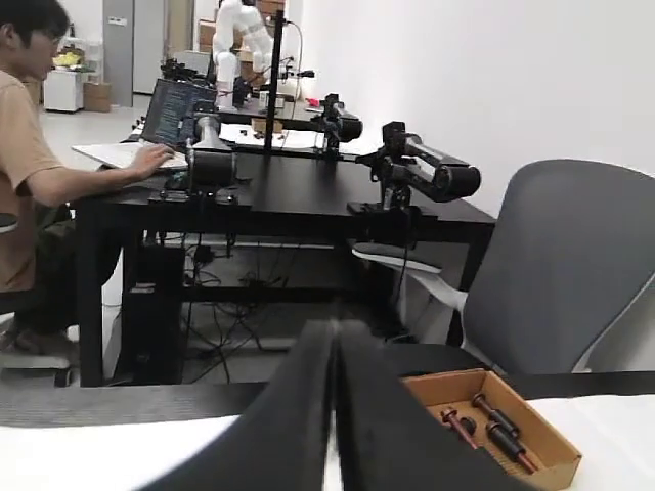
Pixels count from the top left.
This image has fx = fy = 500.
<question>What's the straight distance from the spot at pixel (255, 358) over to the spot at pixel (151, 177) in feet? Roughly is fine. Digits only.</question>
<answer>3</answer>
<question>Along the viewing direction, how far away is the spot at pixel (255, 358) in feet? Roughly is fine. Digits only.</question>
<answer>6</answer>
<question>please estimate depth for the spot at pixel (216, 366)
Report lengths in feet. Roughly is fine. Digits only.</question>
<answer>6</answer>
<question>distance from camera to the spot at pixel (289, 173) in feet? Roughly is fine. Digits only.</question>
<answer>6</answer>
<question>Between the spot at pixel (358, 434) and the spot at pixel (151, 177), which is nearer the lens?</question>
<answer>spot at pixel (358, 434)</answer>
<question>how far away is the spot at pixel (639, 316) from the camera in this shot
Report lengths in feet. Roughly is fine. Digits only.</question>
<answer>3</answer>
<question>What distance is the spot at pixel (88, 260) from the camera at in feet? Roughly is fine. Digits only.</question>
<answer>4</answer>
<question>What's the as-the-crow-flies distance from the spot at pixel (289, 173) to the spot at pixel (358, 434) in feet? Roughly is fine. Digits only.</question>
<answer>6</answer>
